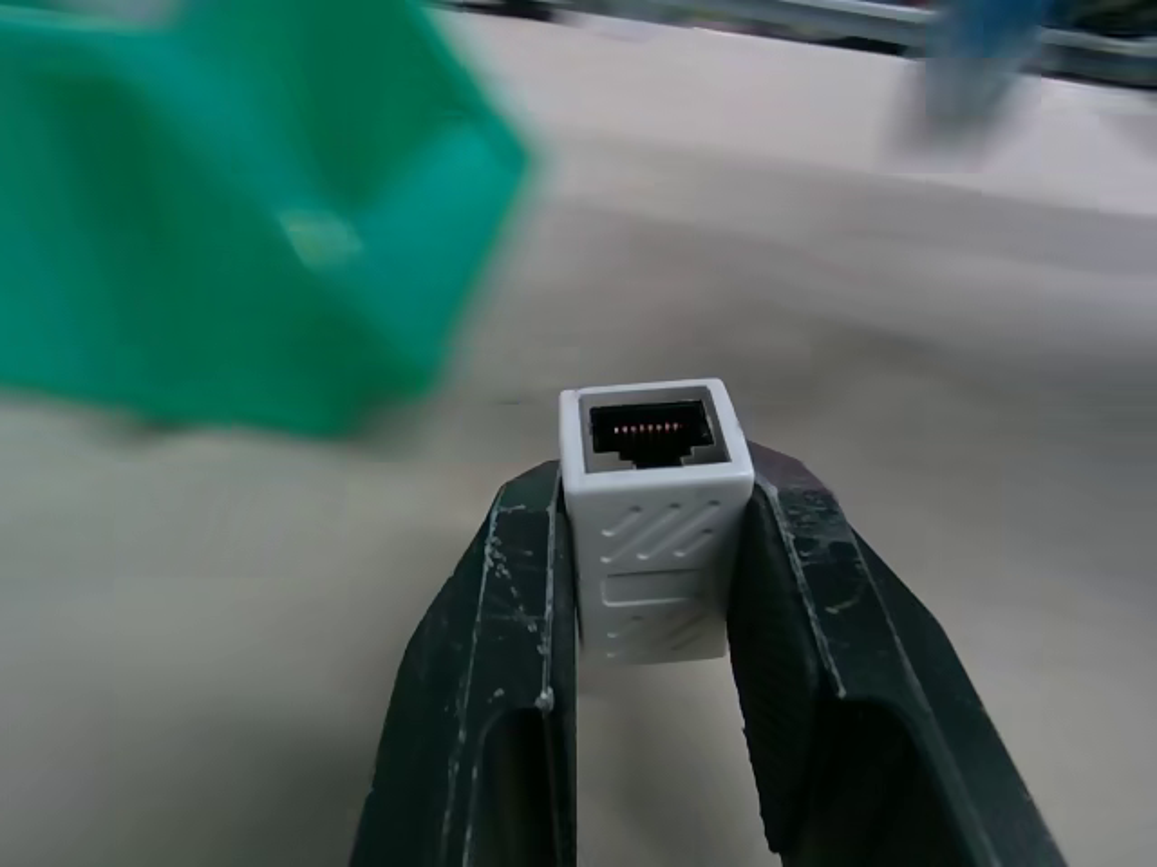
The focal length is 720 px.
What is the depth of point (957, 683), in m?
0.06
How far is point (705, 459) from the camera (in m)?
0.08
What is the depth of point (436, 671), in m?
0.06
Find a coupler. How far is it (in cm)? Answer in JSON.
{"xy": [653, 513], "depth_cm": 7.8}
